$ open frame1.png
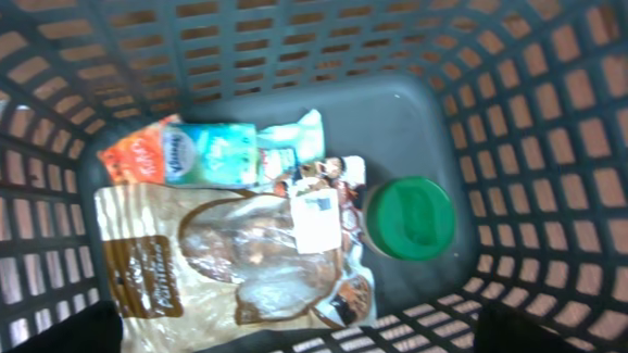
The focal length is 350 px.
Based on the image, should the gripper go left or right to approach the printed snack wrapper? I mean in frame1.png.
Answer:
Left.
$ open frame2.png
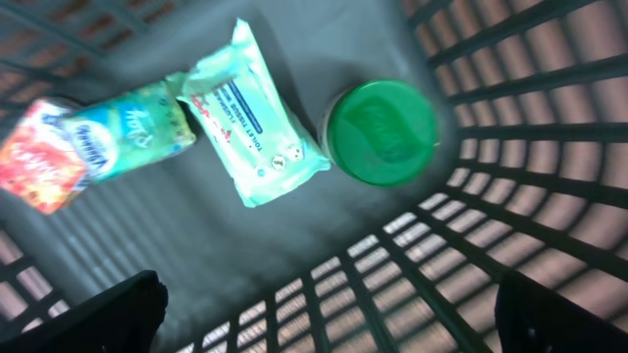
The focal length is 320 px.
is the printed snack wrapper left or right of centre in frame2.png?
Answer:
Left.
